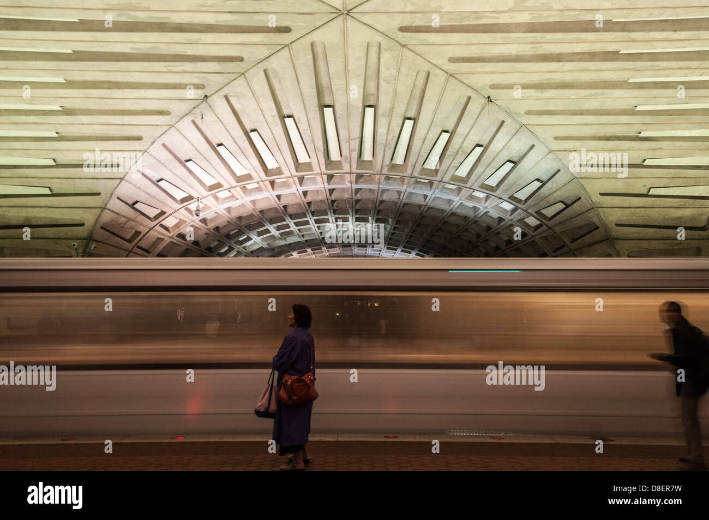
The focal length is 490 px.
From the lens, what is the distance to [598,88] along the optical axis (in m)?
12.1

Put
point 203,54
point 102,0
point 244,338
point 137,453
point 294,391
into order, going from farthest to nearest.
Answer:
point 203,54, point 102,0, point 244,338, point 137,453, point 294,391

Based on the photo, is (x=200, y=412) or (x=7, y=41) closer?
(x=200, y=412)

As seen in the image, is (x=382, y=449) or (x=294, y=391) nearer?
(x=294, y=391)

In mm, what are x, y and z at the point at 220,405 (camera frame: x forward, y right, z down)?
(6320, -1725, 1868)

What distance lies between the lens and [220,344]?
6434 mm

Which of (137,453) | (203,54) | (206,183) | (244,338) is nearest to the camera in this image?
(137,453)

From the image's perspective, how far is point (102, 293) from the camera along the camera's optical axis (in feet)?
21.2

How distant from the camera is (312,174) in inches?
696

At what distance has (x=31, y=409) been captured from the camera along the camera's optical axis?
6.22 m

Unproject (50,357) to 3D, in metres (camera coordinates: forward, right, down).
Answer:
(6.30, -3.89, 1.24)

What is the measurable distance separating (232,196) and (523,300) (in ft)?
50.0

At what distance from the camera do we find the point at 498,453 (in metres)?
5.41

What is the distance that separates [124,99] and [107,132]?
172cm

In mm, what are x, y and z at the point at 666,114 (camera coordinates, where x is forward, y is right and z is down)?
(12742, 8063, -3767)

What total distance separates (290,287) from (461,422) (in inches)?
111

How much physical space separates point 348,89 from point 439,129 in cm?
331

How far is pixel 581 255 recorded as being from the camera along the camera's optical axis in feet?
68.9

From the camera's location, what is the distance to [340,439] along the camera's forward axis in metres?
5.93

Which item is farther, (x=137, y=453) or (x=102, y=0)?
(x=102, y=0)

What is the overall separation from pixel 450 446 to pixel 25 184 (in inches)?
641
